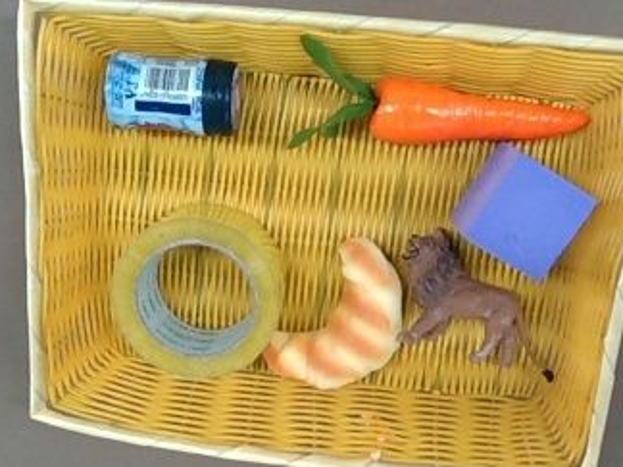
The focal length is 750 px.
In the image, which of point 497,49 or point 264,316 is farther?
point 264,316

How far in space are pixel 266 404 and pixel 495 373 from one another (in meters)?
0.168

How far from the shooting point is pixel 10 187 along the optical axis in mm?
545

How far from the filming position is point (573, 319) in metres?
0.499

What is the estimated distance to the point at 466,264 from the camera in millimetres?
513

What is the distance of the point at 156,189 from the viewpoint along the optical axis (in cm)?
53.3

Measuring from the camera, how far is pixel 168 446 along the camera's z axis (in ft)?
1.666

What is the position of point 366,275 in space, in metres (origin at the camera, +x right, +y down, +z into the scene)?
(0.037, 0.029, 0.502)

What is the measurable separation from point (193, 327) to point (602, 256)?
0.290 metres

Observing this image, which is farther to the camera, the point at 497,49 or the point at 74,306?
the point at 74,306

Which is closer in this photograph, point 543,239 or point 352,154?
point 543,239

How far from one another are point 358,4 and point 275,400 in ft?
0.918

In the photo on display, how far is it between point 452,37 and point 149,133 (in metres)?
0.217

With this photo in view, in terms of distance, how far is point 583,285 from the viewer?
1.599ft

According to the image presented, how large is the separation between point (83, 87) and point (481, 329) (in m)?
0.317

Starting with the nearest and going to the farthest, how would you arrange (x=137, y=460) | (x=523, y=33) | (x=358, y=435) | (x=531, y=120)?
(x=523, y=33)
(x=531, y=120)
(x=358, y=435)
(x=137, y=460)

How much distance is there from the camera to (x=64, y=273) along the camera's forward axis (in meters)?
0.517

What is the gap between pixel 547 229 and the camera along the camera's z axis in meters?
0.450

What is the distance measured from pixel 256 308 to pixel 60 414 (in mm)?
158

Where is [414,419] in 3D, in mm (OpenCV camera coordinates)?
(74, 134, 522)

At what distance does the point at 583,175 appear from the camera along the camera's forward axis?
495 millimetres

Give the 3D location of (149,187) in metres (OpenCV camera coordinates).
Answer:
(-0.114, -0.032, 0.533)

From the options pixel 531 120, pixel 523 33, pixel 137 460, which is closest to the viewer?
pixel 523 33
